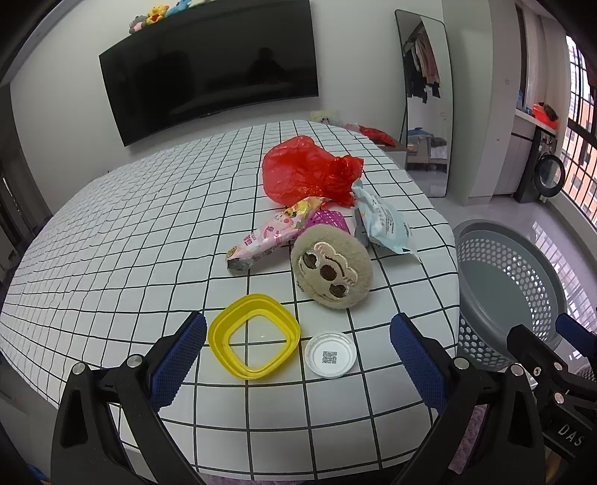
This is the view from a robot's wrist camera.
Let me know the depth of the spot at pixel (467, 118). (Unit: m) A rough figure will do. 1.09 m
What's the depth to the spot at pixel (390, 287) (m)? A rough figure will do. 0.21 m
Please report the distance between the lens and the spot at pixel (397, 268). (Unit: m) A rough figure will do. 0.23 m
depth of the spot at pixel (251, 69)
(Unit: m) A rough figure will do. 1.03 m
